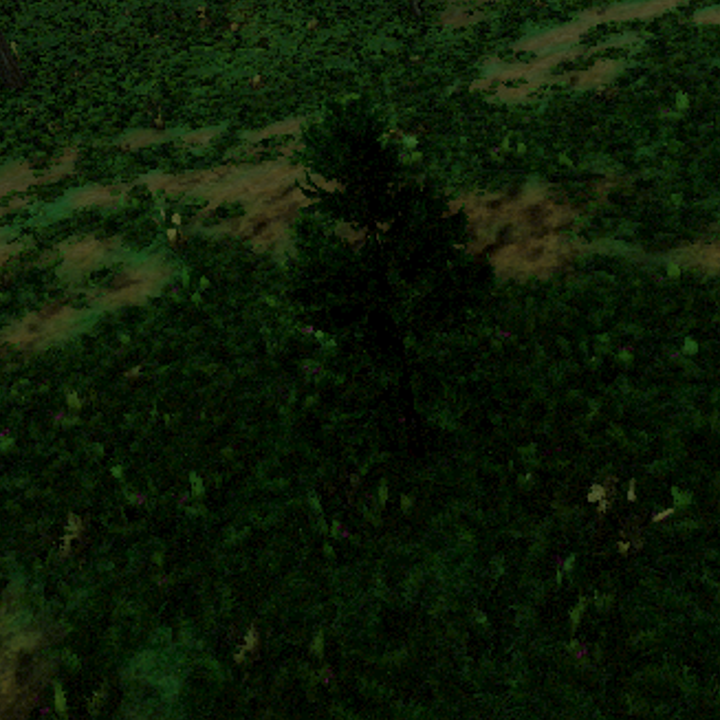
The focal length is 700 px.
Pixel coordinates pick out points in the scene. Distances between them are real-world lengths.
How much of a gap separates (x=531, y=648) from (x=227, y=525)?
296 cm

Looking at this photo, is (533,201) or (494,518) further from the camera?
(533,201)

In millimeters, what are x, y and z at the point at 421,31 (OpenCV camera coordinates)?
(1760, -9582, 19769)

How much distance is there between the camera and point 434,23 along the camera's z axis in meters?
20.2

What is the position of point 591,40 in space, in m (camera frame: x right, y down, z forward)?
(5.46, -7.64, 16.41)

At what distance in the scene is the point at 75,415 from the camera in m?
8.53

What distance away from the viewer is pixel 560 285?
912cm

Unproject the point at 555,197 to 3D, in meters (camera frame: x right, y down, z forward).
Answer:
(3.02, -2.58, 10.93)

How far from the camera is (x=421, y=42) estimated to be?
19.3 metres

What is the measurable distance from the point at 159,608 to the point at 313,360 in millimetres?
3473

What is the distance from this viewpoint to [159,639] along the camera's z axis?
6.07 m

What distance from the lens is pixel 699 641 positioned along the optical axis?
529 centimetres

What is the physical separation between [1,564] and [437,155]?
32.2 feet

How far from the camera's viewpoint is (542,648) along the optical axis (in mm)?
5374

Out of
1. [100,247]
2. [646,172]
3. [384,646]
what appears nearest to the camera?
[384,646]

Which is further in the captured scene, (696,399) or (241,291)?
(241,291)

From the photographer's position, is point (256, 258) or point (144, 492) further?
point (256, 258)

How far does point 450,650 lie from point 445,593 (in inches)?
19.3

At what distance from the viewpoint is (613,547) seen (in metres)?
5.92

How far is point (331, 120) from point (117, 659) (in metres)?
4.73

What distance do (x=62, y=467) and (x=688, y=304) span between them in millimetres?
7370

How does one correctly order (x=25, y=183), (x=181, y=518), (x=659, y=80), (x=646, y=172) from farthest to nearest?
(x=25, y=183) → (x=659, y=80) → (x=646, y=172) → (x=181, y=518)

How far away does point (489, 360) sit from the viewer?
8161 mm
